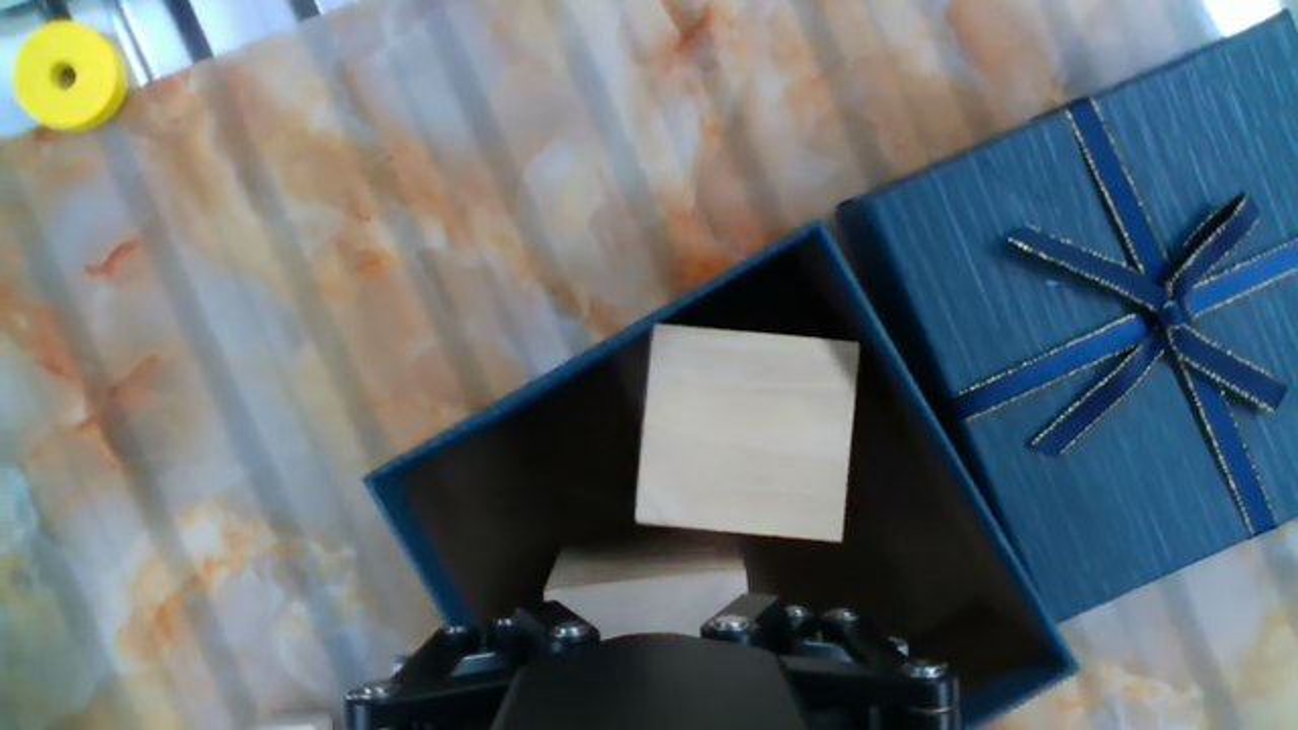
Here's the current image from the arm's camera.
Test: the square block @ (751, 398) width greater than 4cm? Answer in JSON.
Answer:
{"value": true}
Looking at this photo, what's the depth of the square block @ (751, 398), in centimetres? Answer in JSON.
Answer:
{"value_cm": 26.3}
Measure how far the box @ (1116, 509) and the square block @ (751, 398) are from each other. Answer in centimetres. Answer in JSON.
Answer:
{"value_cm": 12.9}
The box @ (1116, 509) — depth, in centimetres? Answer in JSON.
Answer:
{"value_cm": 29.4}
